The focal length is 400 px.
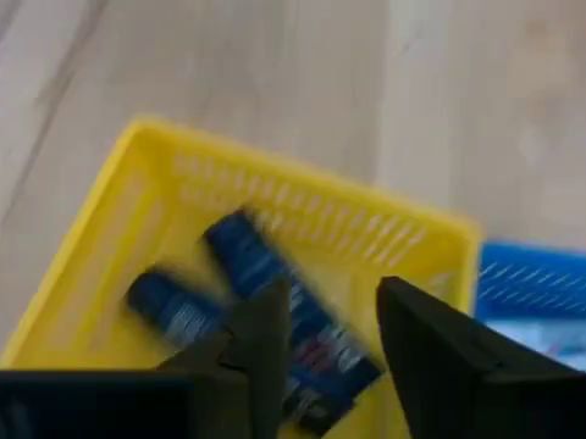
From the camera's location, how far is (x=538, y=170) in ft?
0.80

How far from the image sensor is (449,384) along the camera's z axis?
0.215 feet

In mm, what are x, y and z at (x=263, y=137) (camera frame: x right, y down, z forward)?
(-17, -47, 231)

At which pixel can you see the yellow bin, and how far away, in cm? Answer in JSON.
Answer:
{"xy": [84, 255], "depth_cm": 15.2}

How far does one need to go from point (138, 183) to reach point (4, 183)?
0.09 metres

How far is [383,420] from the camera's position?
6.79 inches

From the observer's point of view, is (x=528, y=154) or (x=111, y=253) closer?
(x=111, y=253)

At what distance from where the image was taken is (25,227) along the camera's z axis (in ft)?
0.65

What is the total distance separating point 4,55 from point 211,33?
12.1 centimetres

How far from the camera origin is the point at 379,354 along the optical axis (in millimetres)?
189

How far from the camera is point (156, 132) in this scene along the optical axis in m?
0.16

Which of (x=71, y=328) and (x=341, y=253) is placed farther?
(x=341, y=253)

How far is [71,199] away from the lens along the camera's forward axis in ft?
0.68

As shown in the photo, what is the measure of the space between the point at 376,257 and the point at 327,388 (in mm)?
62

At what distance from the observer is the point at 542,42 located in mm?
284

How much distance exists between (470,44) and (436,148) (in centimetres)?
9.3

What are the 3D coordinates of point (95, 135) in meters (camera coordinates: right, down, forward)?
(-0.109, -0.046, 0.221)

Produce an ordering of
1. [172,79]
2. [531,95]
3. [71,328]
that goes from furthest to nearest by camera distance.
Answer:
[531,95], [172,79], [71,328]
